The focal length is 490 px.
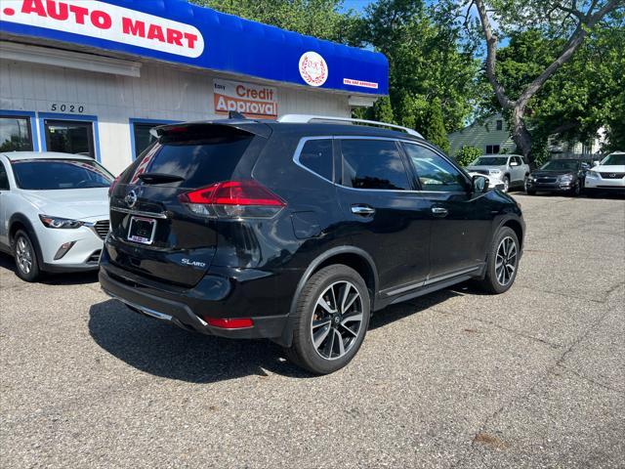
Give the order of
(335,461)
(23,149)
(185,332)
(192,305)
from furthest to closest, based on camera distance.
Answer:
(23,149) → (185,332) → (192,305) → (335,461)

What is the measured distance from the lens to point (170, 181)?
11.0ft

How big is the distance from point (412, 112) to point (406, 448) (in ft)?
104

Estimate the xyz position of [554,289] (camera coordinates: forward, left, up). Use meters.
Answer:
(5.82, -2.87, -0.65)

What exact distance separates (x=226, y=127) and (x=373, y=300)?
68.3 inches

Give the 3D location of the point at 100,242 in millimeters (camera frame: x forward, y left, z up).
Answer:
(5766, 2495, -98)

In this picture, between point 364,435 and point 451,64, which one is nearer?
point 364,435

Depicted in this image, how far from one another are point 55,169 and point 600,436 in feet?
23.0

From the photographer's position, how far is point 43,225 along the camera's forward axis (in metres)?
5.70

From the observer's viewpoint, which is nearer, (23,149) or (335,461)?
(335,461)

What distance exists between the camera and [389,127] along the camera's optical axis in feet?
17.0

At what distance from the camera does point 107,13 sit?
930cm

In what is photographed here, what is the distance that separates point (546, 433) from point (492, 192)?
308 cm

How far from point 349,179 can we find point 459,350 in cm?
166

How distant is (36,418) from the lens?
294 centimetres

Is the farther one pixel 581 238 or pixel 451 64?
pixel 451 64

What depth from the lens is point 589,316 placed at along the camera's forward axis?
4840 millimetres

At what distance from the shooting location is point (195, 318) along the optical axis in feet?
10.1

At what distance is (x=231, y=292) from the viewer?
299 cm

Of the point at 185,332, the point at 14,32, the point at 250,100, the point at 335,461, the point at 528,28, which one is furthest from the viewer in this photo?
the point at 528,28

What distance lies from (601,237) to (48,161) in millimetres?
9771

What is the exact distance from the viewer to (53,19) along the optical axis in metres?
8.62

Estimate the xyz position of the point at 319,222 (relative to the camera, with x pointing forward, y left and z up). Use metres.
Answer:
(3.35, -0.05, 0.08)
